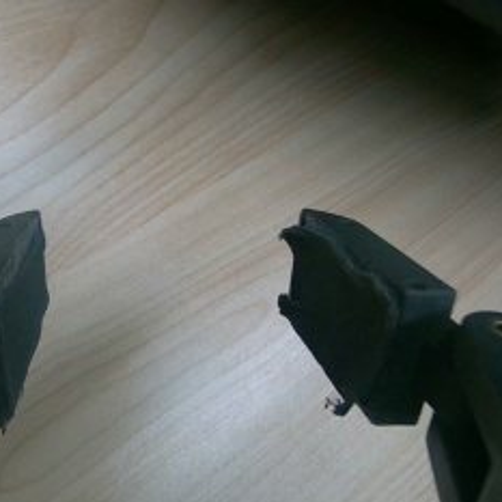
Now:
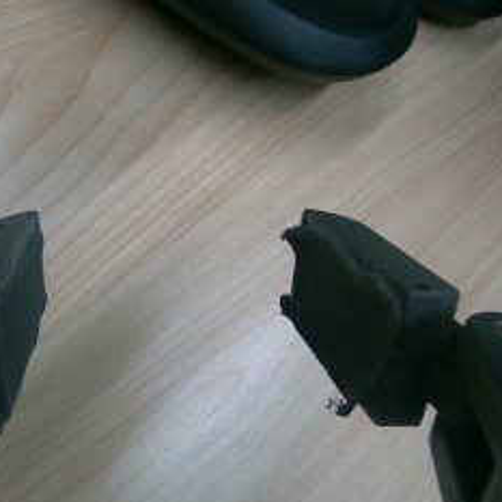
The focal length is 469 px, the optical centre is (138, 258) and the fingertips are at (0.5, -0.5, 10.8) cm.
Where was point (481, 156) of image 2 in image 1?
[501, 144]
